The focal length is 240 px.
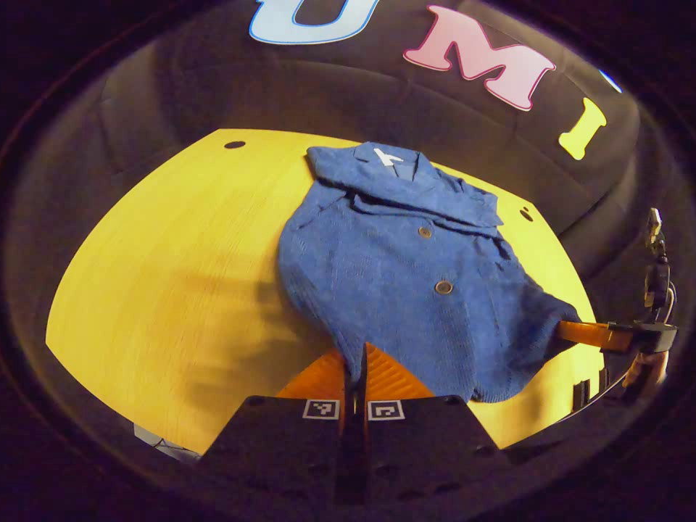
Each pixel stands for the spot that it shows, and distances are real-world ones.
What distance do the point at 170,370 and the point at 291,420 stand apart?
0.573ft

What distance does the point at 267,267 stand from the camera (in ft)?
0.797

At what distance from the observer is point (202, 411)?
128 mm

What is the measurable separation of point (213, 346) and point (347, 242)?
0.203 m

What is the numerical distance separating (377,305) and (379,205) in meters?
0.183

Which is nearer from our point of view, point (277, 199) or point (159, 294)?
point (159, 294)

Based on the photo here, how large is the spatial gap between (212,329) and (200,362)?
0.040 metres

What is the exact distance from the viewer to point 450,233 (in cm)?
34.0

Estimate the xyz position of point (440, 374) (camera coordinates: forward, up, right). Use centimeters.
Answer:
(17.9, -11.9, 8.5)

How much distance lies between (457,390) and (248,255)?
0.273 meters

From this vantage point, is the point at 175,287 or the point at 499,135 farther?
the point at 499,135

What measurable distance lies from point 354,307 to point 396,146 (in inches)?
20.94

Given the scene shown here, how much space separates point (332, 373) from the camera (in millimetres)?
105

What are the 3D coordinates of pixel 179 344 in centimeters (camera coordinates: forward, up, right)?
(16.6, -8.9, -16.3)

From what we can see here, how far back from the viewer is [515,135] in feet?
1.344

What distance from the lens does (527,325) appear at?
0.219 m

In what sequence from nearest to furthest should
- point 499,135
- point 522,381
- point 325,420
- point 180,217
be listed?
point 325,420 < point 522,381 < point 180,217 < point 499,135

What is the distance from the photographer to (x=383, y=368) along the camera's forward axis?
10.8 centimetres

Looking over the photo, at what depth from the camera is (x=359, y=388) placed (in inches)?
3.69

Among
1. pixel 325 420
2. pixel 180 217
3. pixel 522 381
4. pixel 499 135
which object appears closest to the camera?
pixel 325 420

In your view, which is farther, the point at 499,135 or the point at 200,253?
the point at 499,135

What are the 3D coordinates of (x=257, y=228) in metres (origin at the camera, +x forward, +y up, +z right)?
(0.281, 0.048, -0.116)

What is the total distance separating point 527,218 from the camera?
484mm
